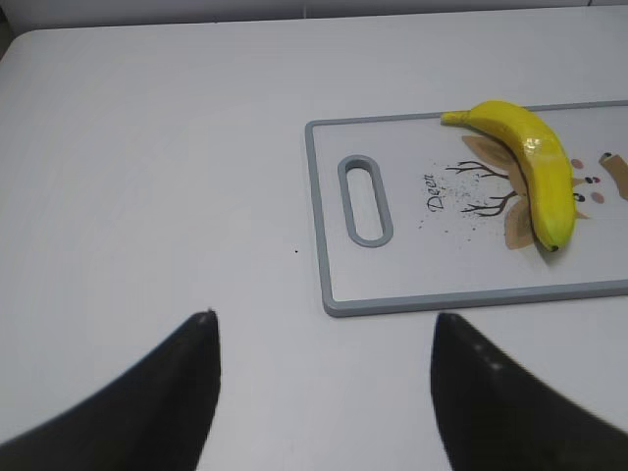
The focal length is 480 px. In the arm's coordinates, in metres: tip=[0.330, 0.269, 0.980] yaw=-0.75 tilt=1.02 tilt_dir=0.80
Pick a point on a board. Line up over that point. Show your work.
Board: at (413, 284)
Going straight down, the gripper lands: below the image
Offset right in the image: about 0.083 m
Offset up in the image: about 0.148 m
Image right, in the arm's axes = (cos(yaw), sin(yaw)) = (cos(-0.75), sin(-0.75)) = (0.732, -0.682)
Image up, in the arm's axes = (-sin(yaw), cos(yaw)) = (0.682, 0.732)
Move = offset right * image right + offset up * image up = 0.083 * (0.732, -0.682) + 0.148 * (0.682, 0.732) = (0.162, 0.052) m
New position = tip + move = (0.330, 0.269) + (0.162, 0.052) = (0.492, 0.321) m
Distance to move = sqrt(0.162^2 + 0.052^2) = 0.170 m
Lined up already (within 0.02 m)? 0.170 >= 0.02, so no
